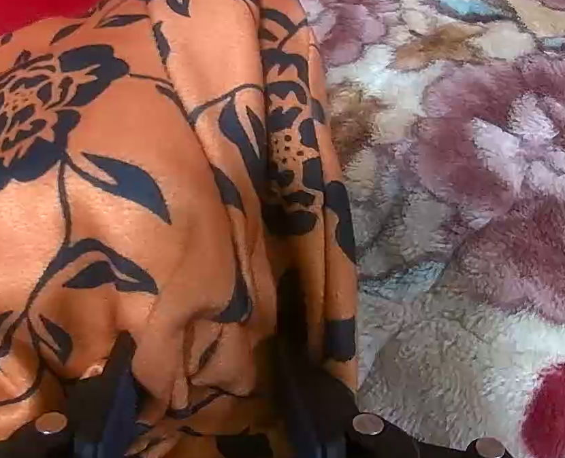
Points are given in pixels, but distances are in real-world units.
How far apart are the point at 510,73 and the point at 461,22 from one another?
1.83 inches

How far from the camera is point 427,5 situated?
0.203 meters

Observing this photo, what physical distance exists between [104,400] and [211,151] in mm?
66

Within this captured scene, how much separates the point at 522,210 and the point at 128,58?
142 millimetres

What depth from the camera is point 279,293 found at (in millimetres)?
116

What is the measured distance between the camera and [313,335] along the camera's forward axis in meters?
0.107

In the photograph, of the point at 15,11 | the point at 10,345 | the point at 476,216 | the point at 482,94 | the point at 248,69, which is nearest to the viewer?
the point at 10,345

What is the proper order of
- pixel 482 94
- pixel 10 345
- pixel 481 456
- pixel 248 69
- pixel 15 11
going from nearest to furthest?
pixel 481 456 → pixel 10 345 → pixel 248 69 → pixel 482 94 → pixel 15 11

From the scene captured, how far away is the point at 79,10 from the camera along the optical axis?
367 mm

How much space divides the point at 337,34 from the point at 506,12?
100 mm

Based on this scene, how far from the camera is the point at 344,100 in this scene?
0.182 meters

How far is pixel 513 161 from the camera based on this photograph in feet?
0.472

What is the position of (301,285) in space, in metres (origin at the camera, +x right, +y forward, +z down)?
(0.005, 0.112, 0.015)

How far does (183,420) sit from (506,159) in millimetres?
144

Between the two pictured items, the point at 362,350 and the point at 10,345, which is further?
the point at 362,350

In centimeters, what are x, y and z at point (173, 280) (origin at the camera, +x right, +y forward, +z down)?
(-2.5, 9.3, 1.2)

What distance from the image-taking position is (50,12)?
1.202ft

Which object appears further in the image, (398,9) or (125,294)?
(398,9)

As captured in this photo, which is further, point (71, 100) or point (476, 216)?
point (476, 216)

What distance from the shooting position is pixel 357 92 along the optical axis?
182mm

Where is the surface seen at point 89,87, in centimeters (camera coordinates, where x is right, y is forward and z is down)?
(-5.5, 10.7, -4.2)

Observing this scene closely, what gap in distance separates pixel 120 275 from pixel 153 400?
32 millimetres

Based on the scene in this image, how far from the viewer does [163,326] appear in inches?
3.61
